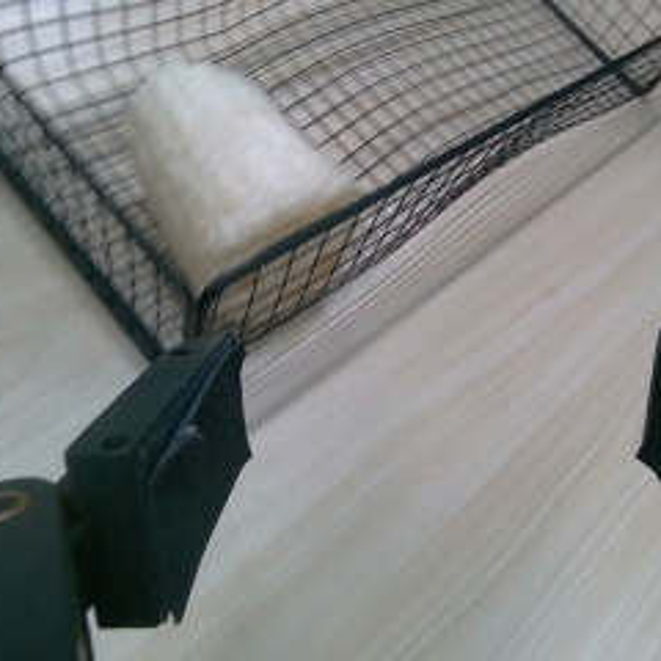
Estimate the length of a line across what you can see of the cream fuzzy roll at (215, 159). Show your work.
True size ≈ 5.5 cm
Edges: (147, 200), (284, 119)
Size in the image = √((284 − 147)² + (200 − 119)²) = 159 px
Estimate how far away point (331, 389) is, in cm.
23.9
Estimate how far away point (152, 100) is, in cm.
20.4
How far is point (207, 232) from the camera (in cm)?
18.4
